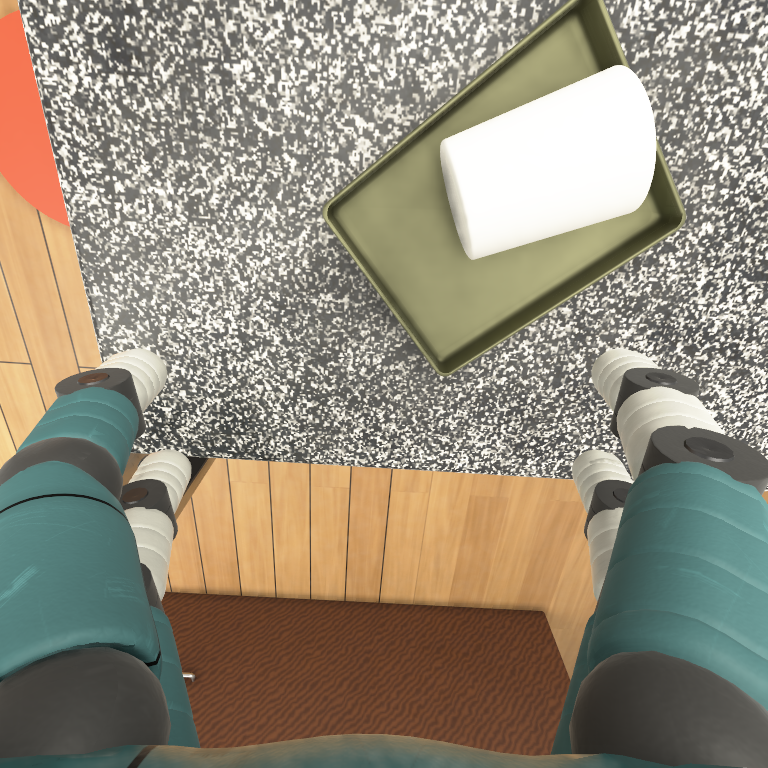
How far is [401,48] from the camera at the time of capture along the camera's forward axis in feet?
0.772

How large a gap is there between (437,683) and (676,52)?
5.133ft

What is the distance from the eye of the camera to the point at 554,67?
0.775 feet

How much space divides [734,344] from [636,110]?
0.216m

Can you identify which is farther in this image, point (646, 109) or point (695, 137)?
point (695, 137)

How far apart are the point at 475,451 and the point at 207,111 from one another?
308 millimetres

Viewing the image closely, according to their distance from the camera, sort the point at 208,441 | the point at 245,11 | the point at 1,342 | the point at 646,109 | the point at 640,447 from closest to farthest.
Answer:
the point at 640,447, the point at 646,109, the point at 245,11, the point at 208,441, the point at 1,342

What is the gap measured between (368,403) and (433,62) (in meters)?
0.227

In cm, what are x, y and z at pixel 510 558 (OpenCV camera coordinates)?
(45.1, 62.1, 145.7)

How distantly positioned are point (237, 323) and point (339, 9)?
0.653 feet

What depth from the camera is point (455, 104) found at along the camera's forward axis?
23.7 cm

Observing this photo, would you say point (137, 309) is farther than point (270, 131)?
Yes

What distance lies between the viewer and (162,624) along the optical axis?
0.086 m

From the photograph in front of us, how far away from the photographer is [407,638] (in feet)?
4.686

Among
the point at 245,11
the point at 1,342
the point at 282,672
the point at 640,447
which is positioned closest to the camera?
the point at 640,447

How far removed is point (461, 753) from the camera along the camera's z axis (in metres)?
0.034

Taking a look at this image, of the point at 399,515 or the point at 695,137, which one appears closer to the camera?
the point at 695,137

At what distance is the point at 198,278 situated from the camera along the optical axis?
11.41 inches

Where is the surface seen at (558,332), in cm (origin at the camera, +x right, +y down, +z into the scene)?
(13.1, -3.9, 30.6)

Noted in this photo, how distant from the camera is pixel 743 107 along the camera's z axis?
0.809 ft

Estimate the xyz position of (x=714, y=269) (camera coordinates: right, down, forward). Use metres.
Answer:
(0.231, -0.080, 0.287)

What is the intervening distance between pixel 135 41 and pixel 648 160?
285mm

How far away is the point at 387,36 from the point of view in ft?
0.764
